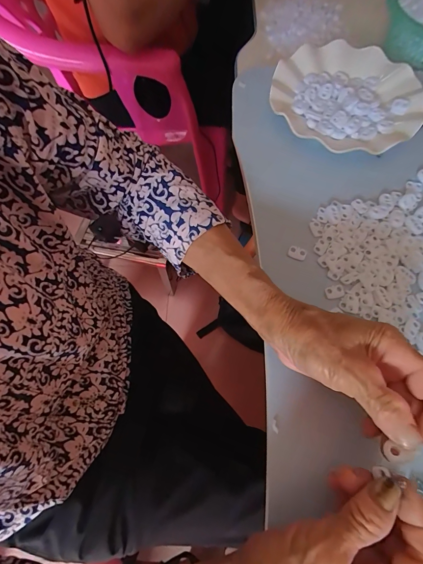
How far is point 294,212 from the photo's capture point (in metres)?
0.508

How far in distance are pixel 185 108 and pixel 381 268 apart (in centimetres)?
62.4

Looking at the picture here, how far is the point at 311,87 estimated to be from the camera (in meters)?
0.389

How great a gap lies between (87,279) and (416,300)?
1.085 feet

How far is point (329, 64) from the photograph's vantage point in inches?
16.39

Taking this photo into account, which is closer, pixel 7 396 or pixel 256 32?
pixel 7 396

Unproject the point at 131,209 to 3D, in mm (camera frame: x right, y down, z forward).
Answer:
(-77, -70, 304)

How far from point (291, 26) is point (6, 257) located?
645 mm

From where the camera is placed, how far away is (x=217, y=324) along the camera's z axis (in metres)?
1.017

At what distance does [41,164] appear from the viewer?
0.726ft

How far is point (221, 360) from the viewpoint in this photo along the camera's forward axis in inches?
41.10

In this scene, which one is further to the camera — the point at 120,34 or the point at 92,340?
the point at 120,34

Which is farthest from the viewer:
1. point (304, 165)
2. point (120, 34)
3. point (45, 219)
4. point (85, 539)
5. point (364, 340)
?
point (120, 34)

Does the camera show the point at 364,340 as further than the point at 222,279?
No

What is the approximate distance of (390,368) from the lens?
20.0 cm

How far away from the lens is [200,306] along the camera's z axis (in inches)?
42.39

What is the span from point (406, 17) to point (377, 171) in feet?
0.944

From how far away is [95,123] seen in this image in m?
0.254

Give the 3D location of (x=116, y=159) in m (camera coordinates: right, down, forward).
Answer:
(-0.081, -0.104, 0.270)

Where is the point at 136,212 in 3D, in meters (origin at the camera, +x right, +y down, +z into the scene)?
(-0.072, -0.066, 0.302)

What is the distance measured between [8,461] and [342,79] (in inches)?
21.47

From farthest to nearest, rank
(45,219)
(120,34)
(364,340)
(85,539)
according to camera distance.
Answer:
(120,34)
(85,539)
(45,219)
(364,340)

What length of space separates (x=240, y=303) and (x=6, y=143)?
0.619 ft
